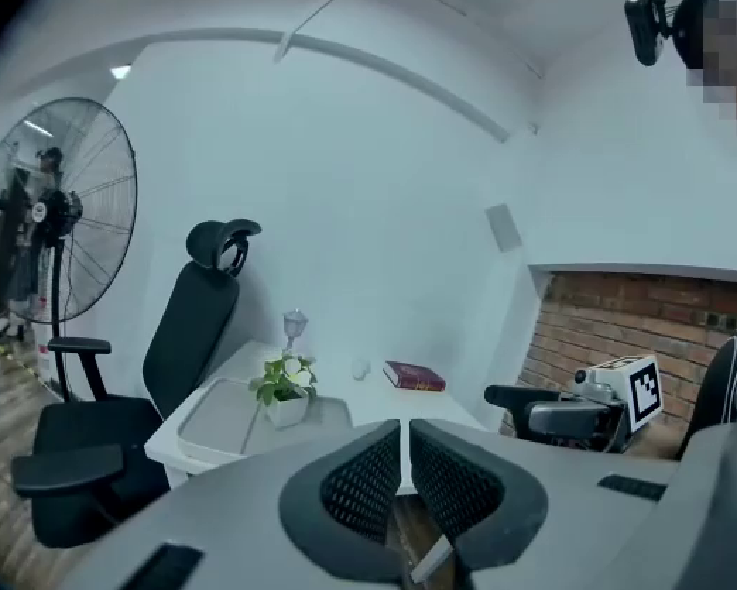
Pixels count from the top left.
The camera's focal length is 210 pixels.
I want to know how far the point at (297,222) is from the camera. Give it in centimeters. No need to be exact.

79 cm.

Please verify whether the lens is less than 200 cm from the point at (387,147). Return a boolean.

True

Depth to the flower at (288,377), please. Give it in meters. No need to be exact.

0.35 m.

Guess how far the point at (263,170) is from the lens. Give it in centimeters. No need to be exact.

76 cm.

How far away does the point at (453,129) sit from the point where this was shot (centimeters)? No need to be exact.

88 cm.

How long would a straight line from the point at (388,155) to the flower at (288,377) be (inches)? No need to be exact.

36 in.

